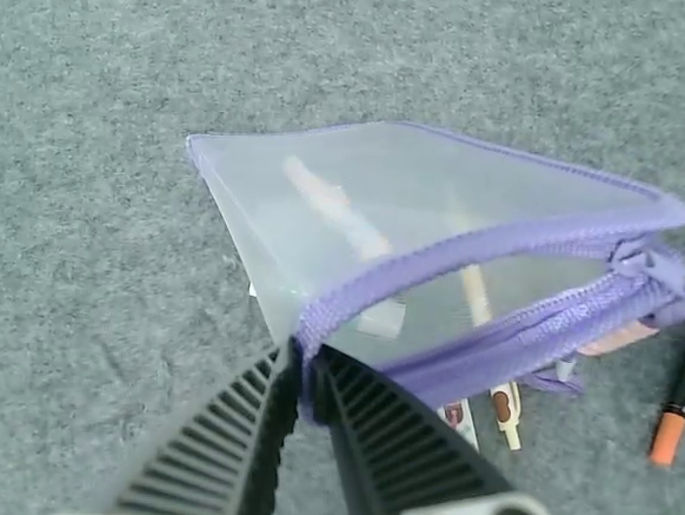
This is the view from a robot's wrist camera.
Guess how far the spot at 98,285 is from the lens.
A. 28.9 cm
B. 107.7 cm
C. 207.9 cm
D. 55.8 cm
A
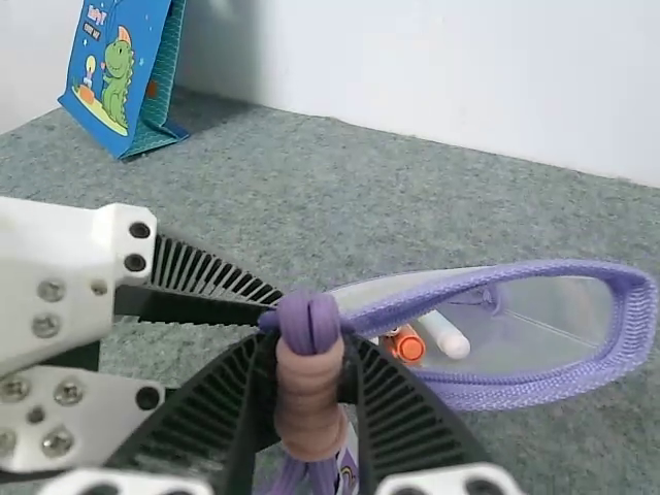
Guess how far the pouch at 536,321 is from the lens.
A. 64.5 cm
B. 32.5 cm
B
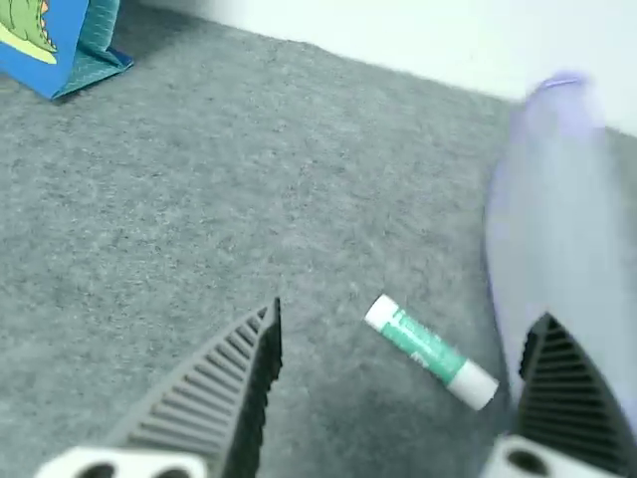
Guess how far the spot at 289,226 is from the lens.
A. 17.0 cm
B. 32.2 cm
B
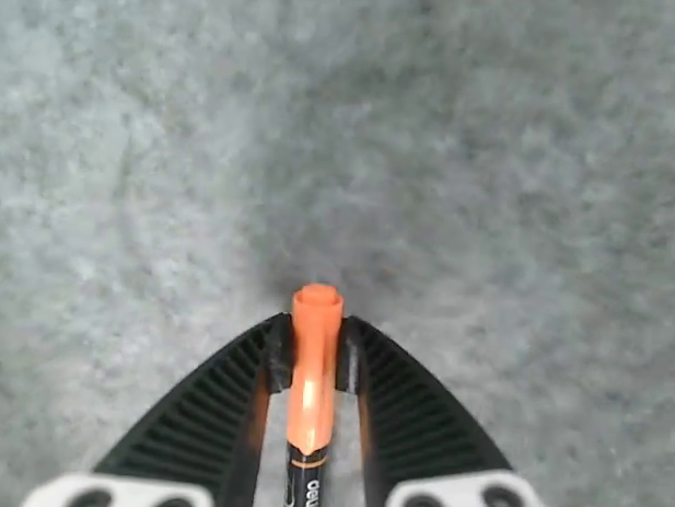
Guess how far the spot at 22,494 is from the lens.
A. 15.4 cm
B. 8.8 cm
A
